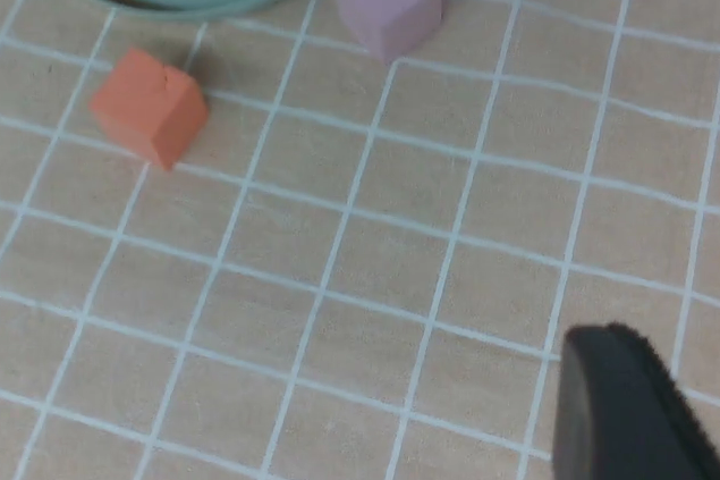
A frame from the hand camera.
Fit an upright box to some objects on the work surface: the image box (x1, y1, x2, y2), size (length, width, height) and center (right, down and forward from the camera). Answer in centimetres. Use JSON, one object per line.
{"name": "orange cube", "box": [90, 48, 209, 170], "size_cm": [3.9, 3.8, 3.4], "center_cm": [-9.5, -5.6, 45.8]}

